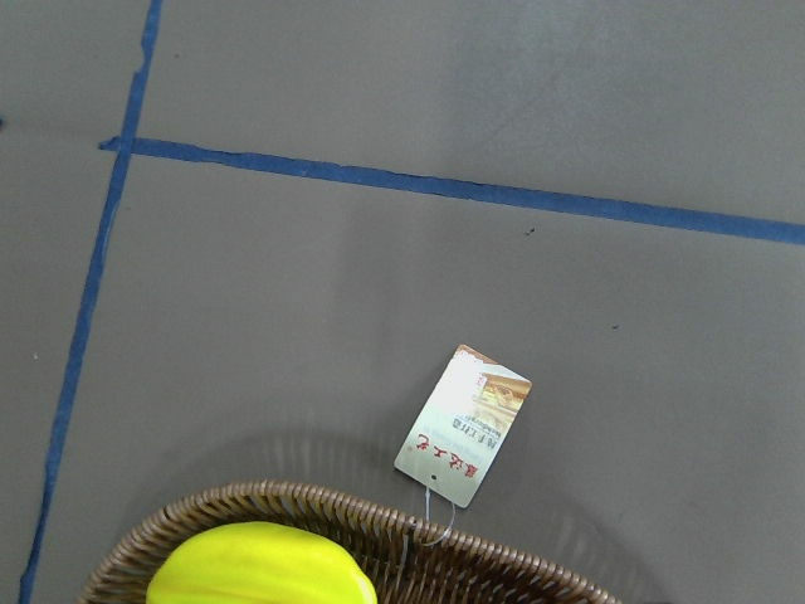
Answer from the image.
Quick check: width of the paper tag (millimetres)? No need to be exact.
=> Looks like 42 mm.
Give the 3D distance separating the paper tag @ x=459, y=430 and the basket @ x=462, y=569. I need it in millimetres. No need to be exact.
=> Around 63 mm.
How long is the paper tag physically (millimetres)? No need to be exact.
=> Looks like 71 mm.
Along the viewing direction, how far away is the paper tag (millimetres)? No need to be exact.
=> 291 mm, roughly.
